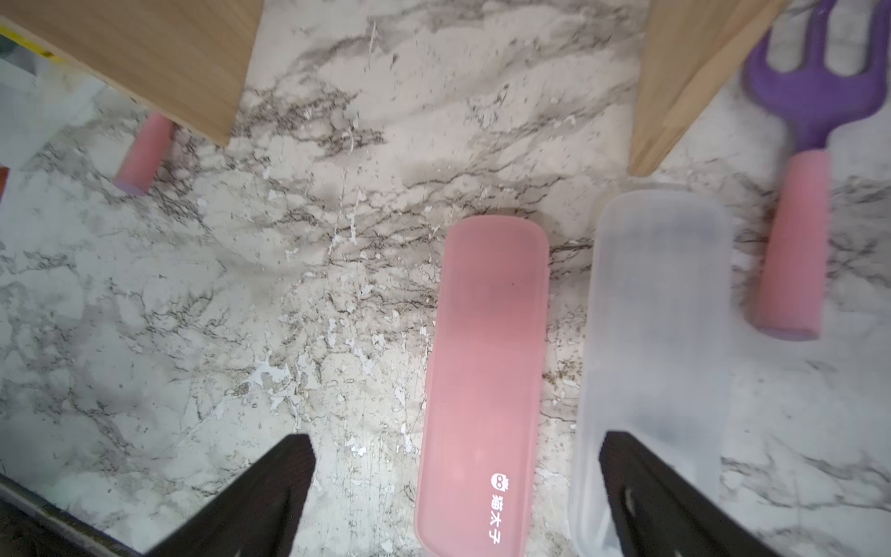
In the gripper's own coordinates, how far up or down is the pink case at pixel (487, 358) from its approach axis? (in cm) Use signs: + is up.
-5.7
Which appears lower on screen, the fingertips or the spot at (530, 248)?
the fingertips
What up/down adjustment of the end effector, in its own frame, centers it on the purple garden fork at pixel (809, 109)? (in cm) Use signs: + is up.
8.8
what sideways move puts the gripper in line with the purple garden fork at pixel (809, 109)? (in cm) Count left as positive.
-21.5
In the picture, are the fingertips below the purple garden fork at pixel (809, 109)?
yes
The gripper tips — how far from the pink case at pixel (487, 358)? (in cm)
12.6
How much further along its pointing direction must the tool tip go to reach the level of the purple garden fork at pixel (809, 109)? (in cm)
15.3
